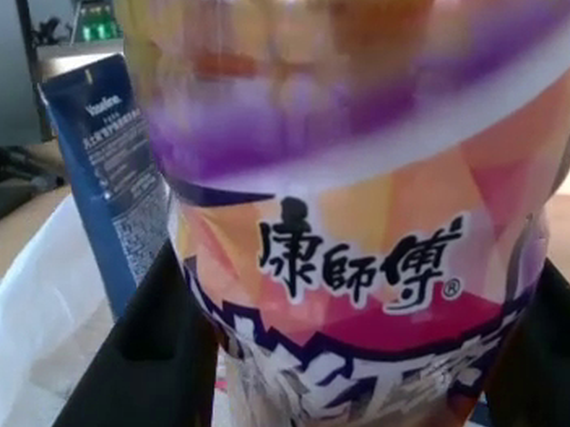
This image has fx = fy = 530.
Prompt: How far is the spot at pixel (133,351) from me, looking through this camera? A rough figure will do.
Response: The camera is 86 mm from the spot at pixel (133,351).

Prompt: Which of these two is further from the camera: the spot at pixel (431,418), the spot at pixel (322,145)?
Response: The spot at pixel (431,418) is the more distant one.

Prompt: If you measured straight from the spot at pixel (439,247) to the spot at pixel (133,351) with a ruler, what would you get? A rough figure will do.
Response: Around 51 mm.

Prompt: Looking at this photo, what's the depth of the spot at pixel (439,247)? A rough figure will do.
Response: About 67 mm.

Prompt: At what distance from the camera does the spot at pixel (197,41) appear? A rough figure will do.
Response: It's roughly 59 mm from the lens.

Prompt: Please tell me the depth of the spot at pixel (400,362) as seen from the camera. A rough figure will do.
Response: Depth: 77 mm.

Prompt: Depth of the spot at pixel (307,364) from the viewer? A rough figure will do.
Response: It's roughly 78 mm from the lens.

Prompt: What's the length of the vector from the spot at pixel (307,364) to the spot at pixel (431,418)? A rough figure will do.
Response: I get 26 mm.

